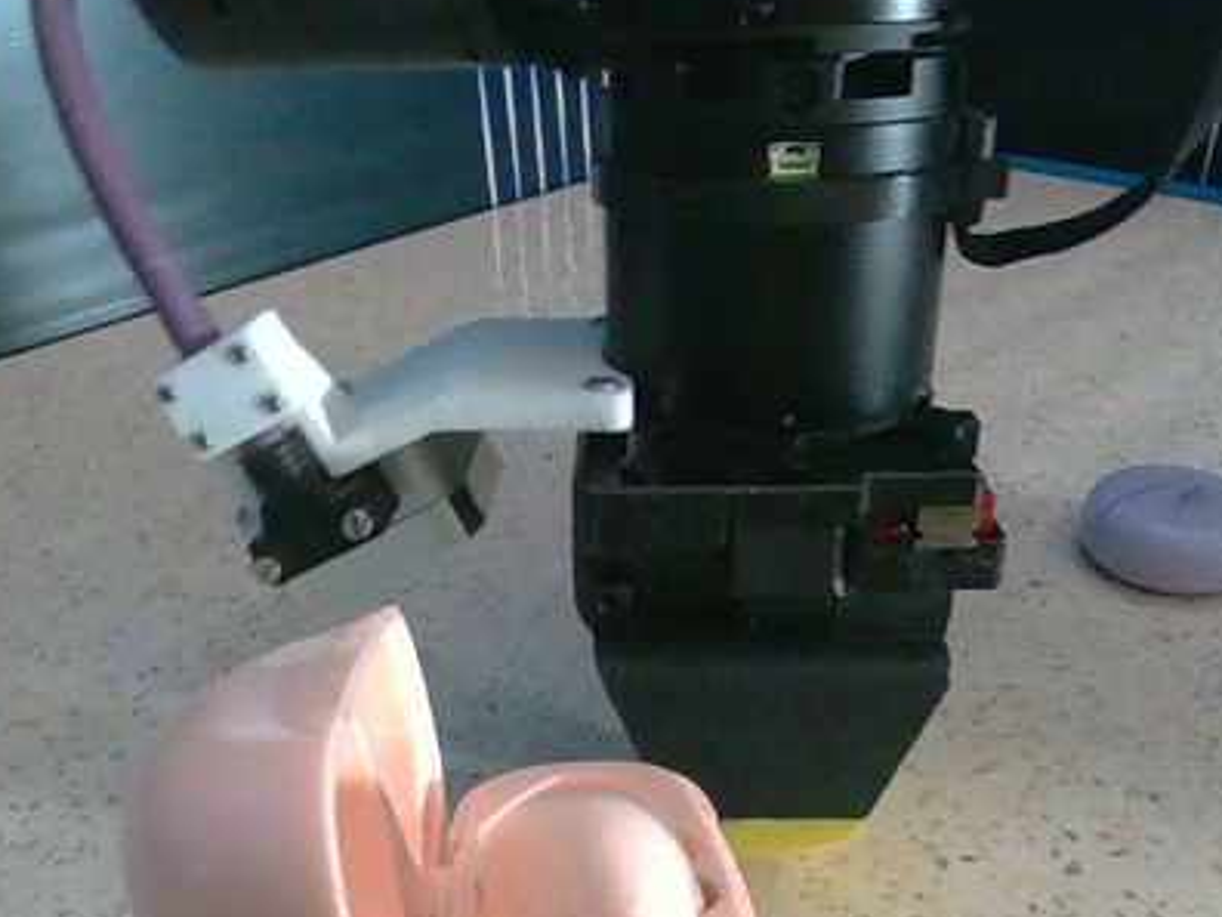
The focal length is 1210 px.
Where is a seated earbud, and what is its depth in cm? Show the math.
Position in the image: (584, 875)
Edge pixels: (479, 910), (698, 910)
Apparent size = 698 - 479 = 219 px
Physical size ≈ 1.3 cm
Depth = focal length * physical size / apparent size = 1210 * 1.3 / 219 = 7.2 cm
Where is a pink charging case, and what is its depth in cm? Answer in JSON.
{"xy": [303, 872], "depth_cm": 5.8}
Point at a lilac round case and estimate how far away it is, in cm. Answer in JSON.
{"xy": [1174, 532], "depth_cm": 32.1}
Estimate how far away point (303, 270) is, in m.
0.594
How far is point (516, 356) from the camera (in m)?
0.205
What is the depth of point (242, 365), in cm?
18.7
